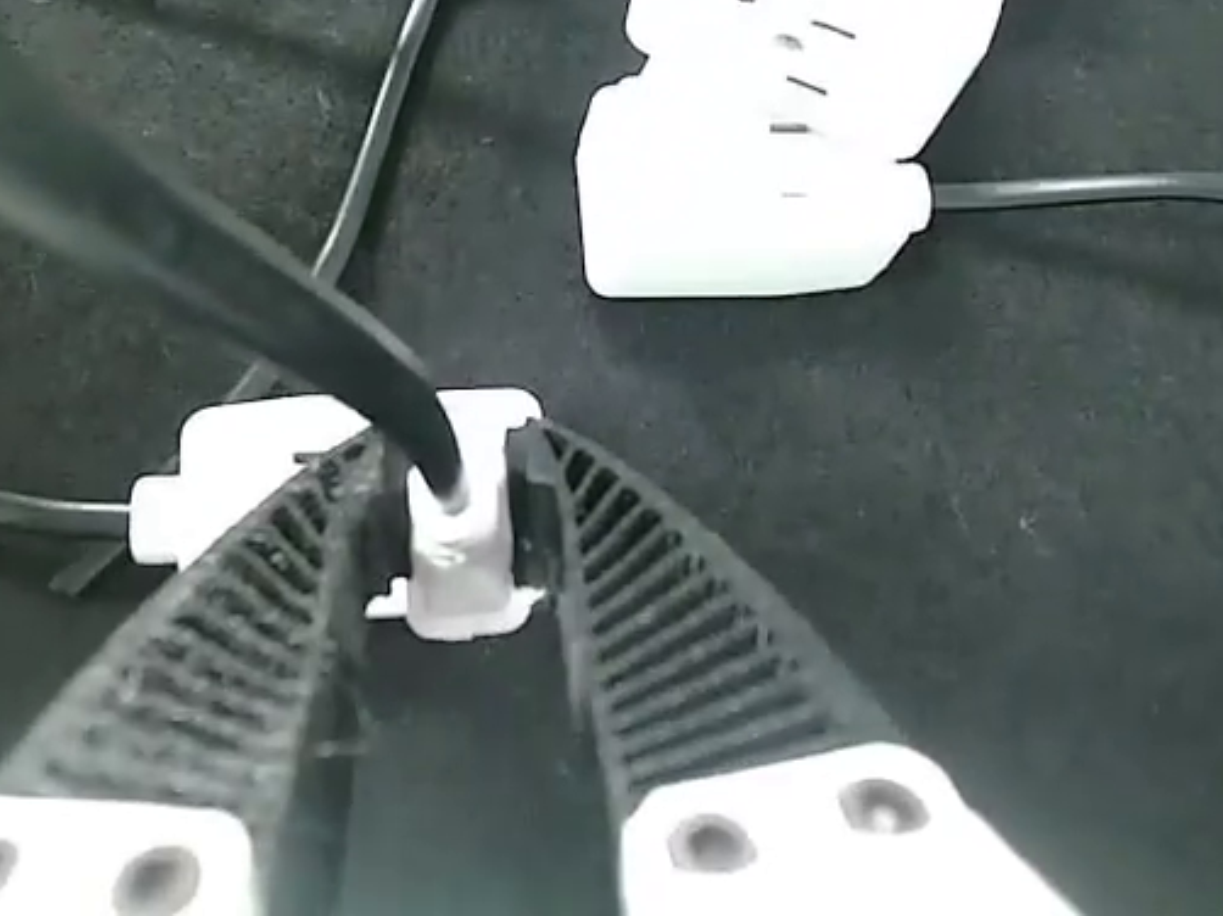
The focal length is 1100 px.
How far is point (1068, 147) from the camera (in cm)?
19.7
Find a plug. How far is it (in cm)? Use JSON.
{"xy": [712, 198], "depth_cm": 16.5}
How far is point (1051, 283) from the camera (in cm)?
18.7
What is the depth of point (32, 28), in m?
0.20
